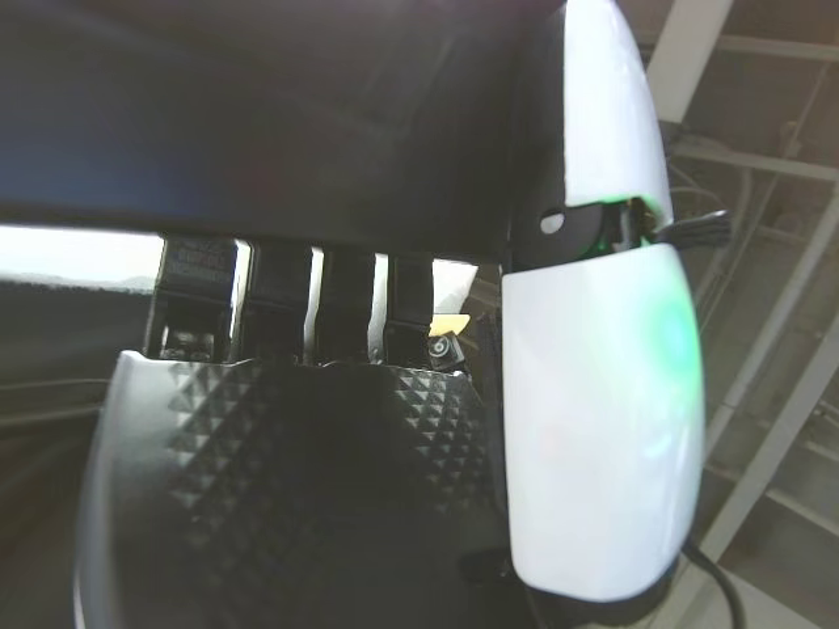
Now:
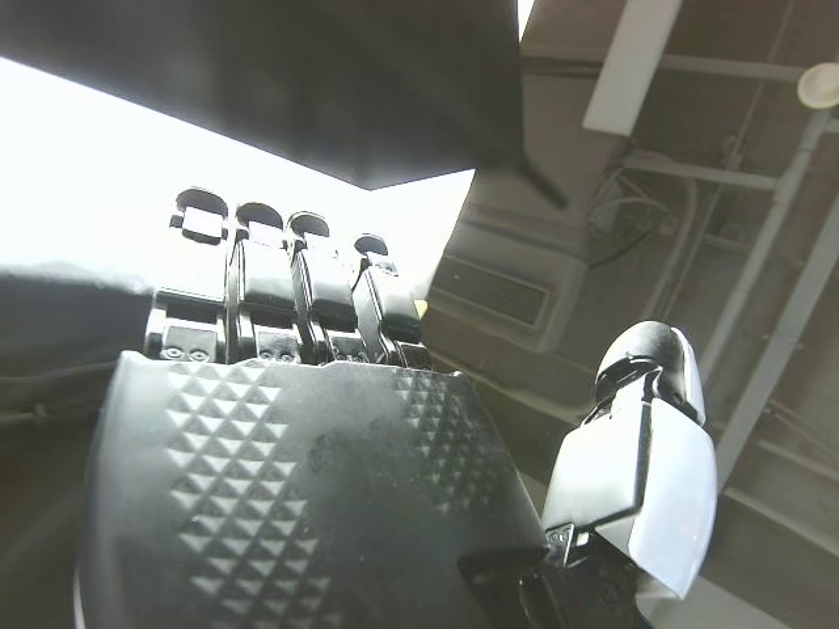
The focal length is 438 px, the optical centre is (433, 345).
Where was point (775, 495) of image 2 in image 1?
[821, 499]
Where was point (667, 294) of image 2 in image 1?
[715, 286]
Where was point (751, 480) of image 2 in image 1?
[797, 482]
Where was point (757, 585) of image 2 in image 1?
[796, 588]
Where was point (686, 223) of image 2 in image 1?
[738, 213]
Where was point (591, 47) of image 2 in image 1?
[643, 29]
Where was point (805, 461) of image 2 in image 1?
out of view
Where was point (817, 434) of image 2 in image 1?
out of view
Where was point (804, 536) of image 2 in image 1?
out of view
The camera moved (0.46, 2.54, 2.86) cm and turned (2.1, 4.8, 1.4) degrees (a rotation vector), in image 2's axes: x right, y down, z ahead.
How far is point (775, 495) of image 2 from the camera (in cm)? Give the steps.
Match in image 1: (821, 499)
Lens distortion: too large to triangulate
Estimated depth ≈ 217.8 cm
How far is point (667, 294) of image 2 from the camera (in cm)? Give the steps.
Match in image 1: (715, 286)
Lens distortion: small
Corrected for the turn = (715, 286) rotated by (-2.1, -4.8, -1.4) degrees = (663, 299)
Parallax in y = 299 − 294 = 5 px, too small to triangulate
Estimated depth ≈ 217.7 cm
